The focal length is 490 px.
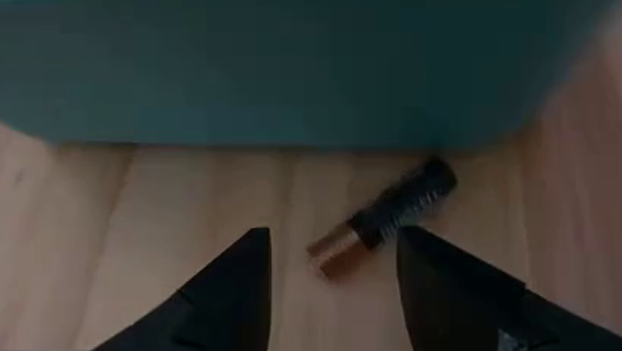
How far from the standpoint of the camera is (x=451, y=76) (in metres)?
0.10

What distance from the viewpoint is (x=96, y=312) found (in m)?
0.14

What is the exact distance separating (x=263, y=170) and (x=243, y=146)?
11mm

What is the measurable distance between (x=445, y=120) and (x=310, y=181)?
1.72 inches

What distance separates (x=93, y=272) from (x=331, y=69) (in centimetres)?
9.5

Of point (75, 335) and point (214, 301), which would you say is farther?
point (75, 335)

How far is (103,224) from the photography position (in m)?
0.15

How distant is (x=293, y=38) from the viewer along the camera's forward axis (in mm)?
87

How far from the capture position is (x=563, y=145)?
13.6 cm

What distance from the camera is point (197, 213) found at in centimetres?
14.4

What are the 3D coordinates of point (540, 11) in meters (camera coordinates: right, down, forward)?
(0.036, -0.025, 0.077)

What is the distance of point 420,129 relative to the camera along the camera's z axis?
4.84 inches

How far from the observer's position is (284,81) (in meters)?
0.10

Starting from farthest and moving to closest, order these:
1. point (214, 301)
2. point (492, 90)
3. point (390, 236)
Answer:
1. point (390, 236)
2. point (492, 90)
3. point (214, 301)

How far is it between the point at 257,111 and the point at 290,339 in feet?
0.19

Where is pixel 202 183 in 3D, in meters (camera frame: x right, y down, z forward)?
(-0.033, 0.002, 0.149)

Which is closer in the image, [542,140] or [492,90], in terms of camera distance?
[492,90]

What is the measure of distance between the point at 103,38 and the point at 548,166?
0.11m

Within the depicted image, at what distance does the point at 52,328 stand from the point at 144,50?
3.50 inches

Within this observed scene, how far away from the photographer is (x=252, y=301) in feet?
0.26

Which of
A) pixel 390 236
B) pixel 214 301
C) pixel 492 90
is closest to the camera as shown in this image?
pixel 214 301

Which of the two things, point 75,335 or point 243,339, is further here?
point 75,335

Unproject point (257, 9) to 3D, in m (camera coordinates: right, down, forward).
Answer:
(-0.009, -0.027, 0.078)
